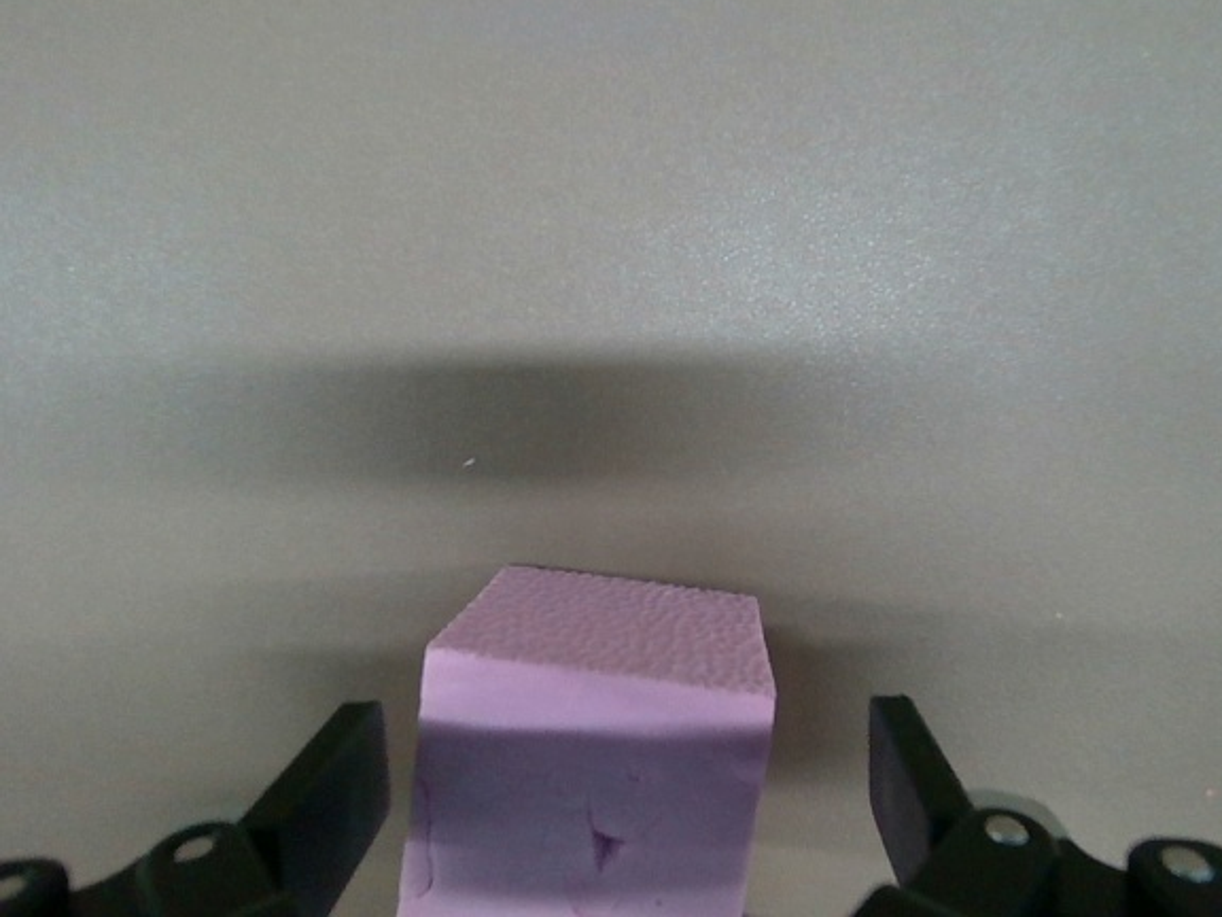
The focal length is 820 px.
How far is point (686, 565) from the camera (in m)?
0.192
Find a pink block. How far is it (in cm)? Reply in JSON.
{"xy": [597, 710], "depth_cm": 13.8}
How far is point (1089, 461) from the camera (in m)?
0.187
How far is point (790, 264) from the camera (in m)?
0.185
